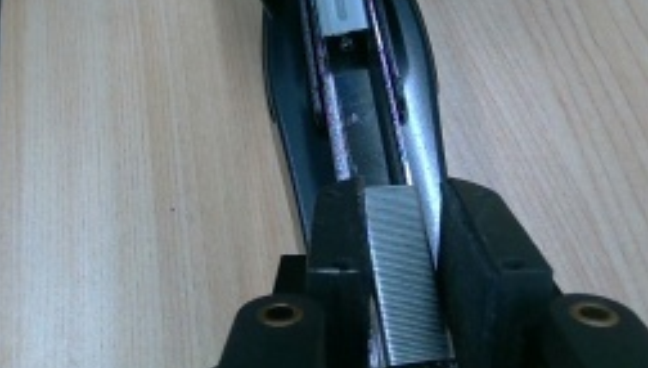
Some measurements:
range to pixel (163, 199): 0.18 meters.
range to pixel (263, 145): 0.18 meters.
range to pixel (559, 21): 0.19 meters.
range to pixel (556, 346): 0.06 meters.
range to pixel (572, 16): 0.19 meters.
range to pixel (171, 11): 0.21 meters.
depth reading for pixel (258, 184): 0.17 meters.
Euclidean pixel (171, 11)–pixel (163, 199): 0.07 meters.
